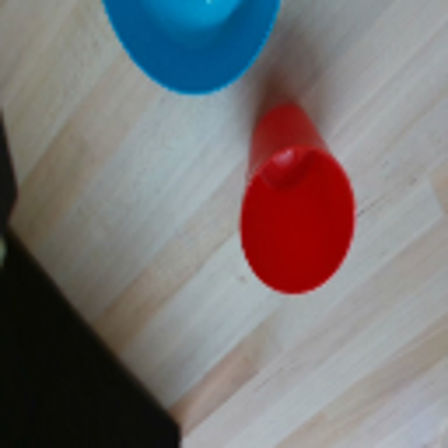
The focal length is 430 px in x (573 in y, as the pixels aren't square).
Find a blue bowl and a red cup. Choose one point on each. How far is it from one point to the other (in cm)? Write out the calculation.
Blue bowl: at (194, 47), depth: about 30.9 cm
Red cup: at (299, 215), depth: about 32.8 cm
Difference across the image: about 11.9 cm
Depth difference = 32.8 - 30.9 = 1.9 cm
Total distance = sqrt(difference across the image^2 + depth difference^2) = sqrt(11.9^2 + 1.9^2) = 12.1 cm
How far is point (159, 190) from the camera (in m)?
0.36
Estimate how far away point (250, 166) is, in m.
0.29
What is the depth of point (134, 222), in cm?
37.1
